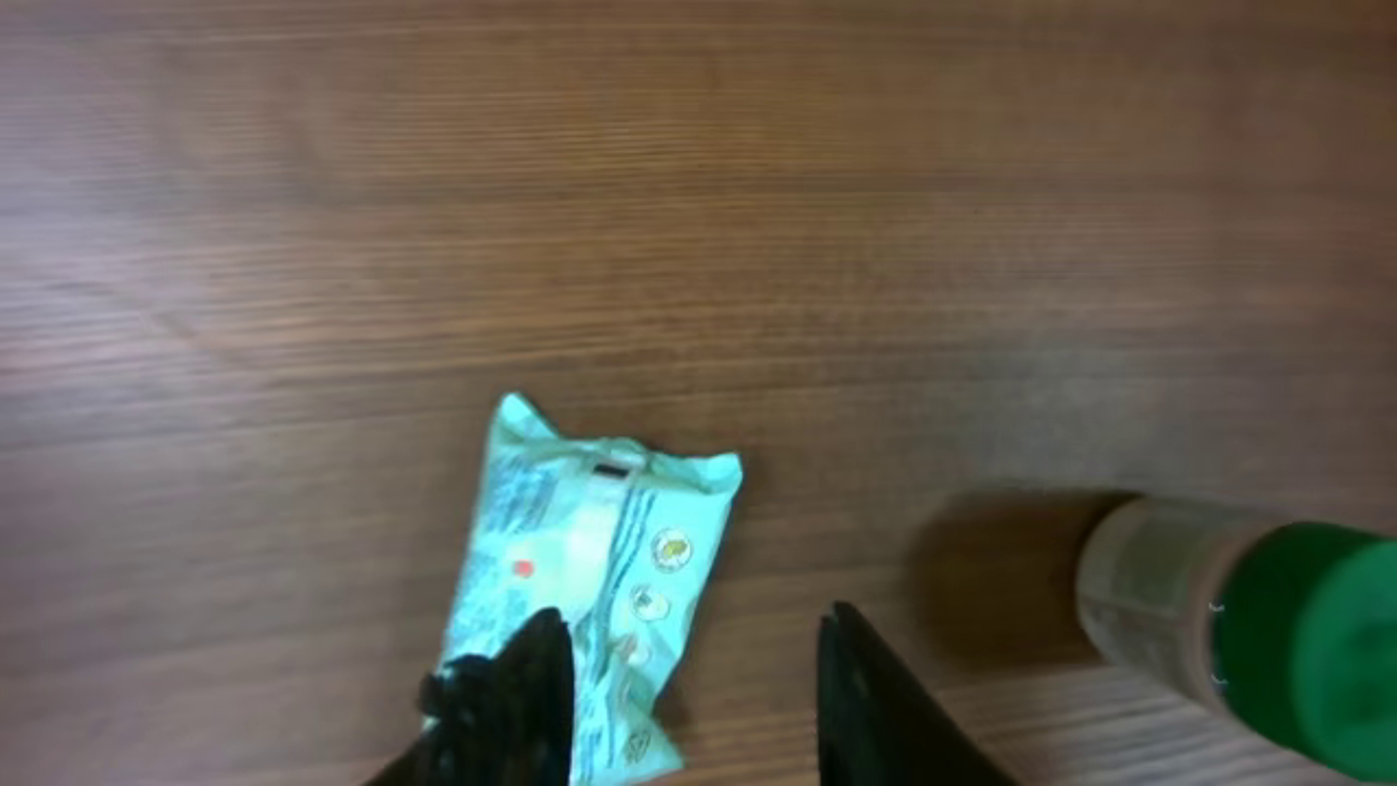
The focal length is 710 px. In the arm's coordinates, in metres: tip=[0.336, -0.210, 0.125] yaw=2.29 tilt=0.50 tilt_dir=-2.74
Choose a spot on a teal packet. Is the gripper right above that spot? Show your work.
Teal packet: at (599, 509)
Going straight down, the gripper lands at: (630, 518)
Offset right in the image ≈ -0.009 m
Offset up in the image ≈ 0.003 m
Image right, in the arm's axes = (cos(yaw), sin(yaw)) = (cos(2.29), sin(2.29)) = (-0.659, 0.752)
Image up, in the arm's axes = (-sin(yaw), cos(yaw)) = (-0.752, -0.659)
Move = offset right × image right + offset up × image up = -0.009 × (-0.659, 0.752) + 0.003 × (-0.752, -0.659) = (0.004, -0.009) m
New position = tip + move = (0.336, -0.210) + (0.004, -0.009) = (0.340, -0.219) m
Length of the move = √(0.004² + (-0.009)²) = 0.010 m
Lined up (within 0.02 m)? 0.010 < 0.02, so yes
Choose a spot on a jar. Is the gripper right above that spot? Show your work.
Jar: at (1234, 599)
Going straight down, the gripper lands at: (630, 518)
Offset right in the image ≈ 0.169 m
Offset up in the image ≈ -0.021 m
Image right, in the arm's axes = (cos(yaw), sin(yaw)) = (cos(2.29), sin(2.29)) = (-0.659, 0.752)
Image up, in the arm's axes = (-sin(yaw), cos(yaw)) = (-0.752, -0.659)
Move = offset right × image right + offset up × image up = 0.169 × (-0.659, 0.752) + (-0.021) × (-0.752, -0.659) = (-0.096, 0.141) m
New position = tip + move = (0.336, -0.210) + (-0.096, 0.141) = (0.240, -0.069) m
Length of the move = √((-0.096)² + 0.141²) = 0.171 m
Lined up (within 0.02 m)? 0.171 ≥ 0.02, so no
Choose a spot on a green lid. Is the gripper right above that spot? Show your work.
Green lid: at (1306, 621)
Going straight down, the gripper lands at: (630, 518)
Offset right in the image ≈ 0.173 m
Offset up in the image ≈ -0.023 m
Image right, in the arm's axes = (cos(yaw), sin(yaw)) = (cos(2.29), sin(2.29)) = (-0.659, 0.752)
Image up, in the arm's axes = (-sin(yaw), cos(yaw)) = (-0.752, -0.659)
Move = offset right × image right + offset up × image up = 0.173 × (-0.659, 0.752) + (-0.023) × (-0.752, -0.659) = (-0.097, 0.145) m
New position = tip + move = (0.336, -0.210) + (-0.097, 0.145) = (0.239, -0.065) m
Length of the move = √((-0.097)² + 0.145²) = 0.174 m
Lined up (within 0.02 m)? 0.174 ≥ 0.02, so no
